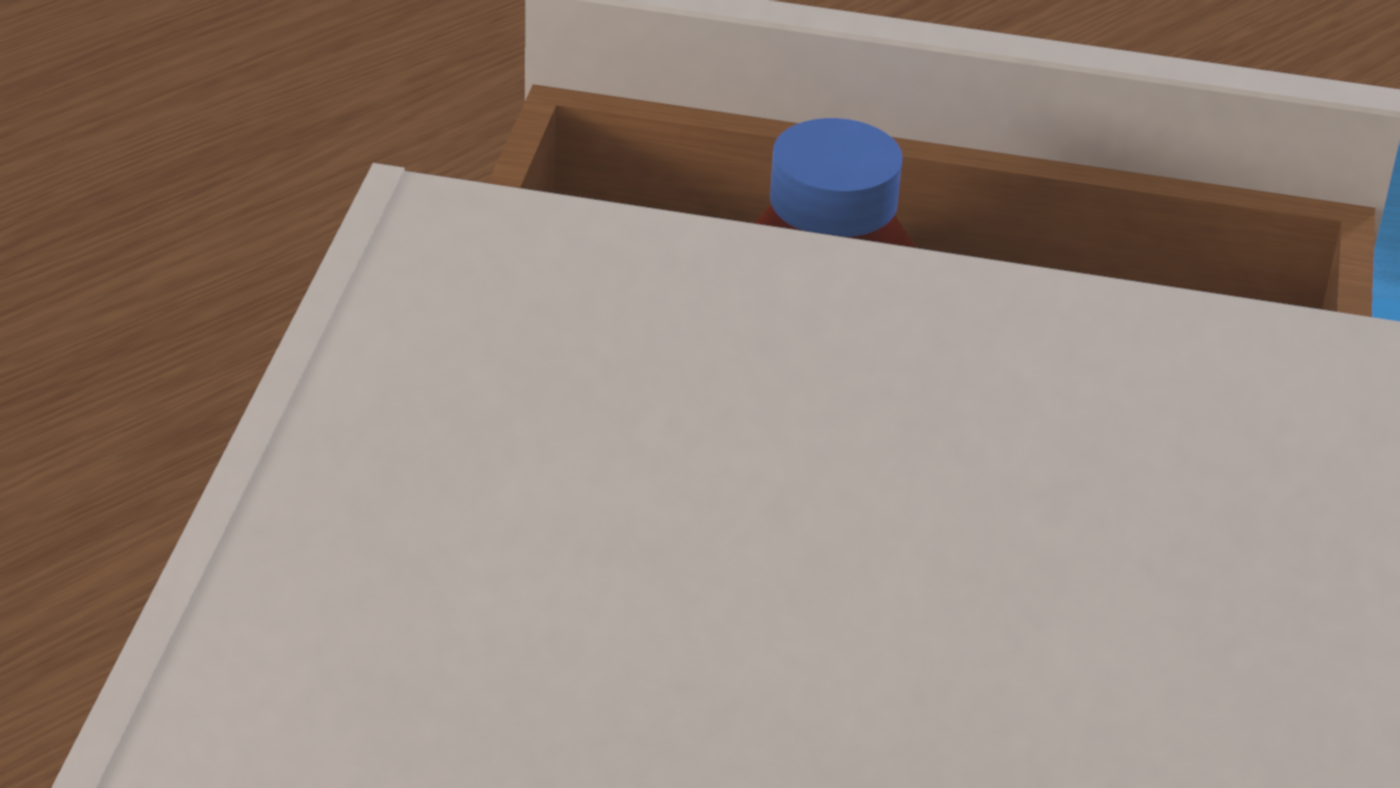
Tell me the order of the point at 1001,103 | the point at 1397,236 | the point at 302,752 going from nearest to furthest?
the point at 302,752 < the point at 1001,103 < the point at 1397,236

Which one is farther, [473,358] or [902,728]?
[473,358]

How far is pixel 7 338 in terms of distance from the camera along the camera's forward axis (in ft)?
8.194

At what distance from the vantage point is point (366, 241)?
62.3cm

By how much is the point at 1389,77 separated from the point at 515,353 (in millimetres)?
2452

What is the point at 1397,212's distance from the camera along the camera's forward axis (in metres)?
1.164

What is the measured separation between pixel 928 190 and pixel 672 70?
71mm

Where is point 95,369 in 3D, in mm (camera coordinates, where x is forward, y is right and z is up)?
(2470, -511, 21)

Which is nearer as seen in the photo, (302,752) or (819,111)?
(302,752)

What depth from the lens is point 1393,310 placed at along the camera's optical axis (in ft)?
3.753

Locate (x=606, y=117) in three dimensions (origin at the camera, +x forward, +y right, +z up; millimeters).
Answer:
(733, -23, 69)

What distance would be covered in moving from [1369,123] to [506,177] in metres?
0.208

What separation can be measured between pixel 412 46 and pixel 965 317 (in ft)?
7.616

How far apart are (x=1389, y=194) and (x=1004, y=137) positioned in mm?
485

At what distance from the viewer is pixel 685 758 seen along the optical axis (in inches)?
20.05

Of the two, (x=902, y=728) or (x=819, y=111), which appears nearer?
(x=902, y=728)

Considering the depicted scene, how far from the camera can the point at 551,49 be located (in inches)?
28.88

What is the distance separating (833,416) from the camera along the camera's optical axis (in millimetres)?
584

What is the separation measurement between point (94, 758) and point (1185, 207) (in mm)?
327

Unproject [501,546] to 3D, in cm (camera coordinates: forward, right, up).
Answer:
(55.0, -3.7, -2.9)

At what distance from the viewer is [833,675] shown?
527 millimetres

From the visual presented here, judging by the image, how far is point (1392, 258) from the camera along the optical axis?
116.0 cm

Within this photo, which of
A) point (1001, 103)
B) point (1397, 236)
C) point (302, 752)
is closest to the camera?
point (302, 752)
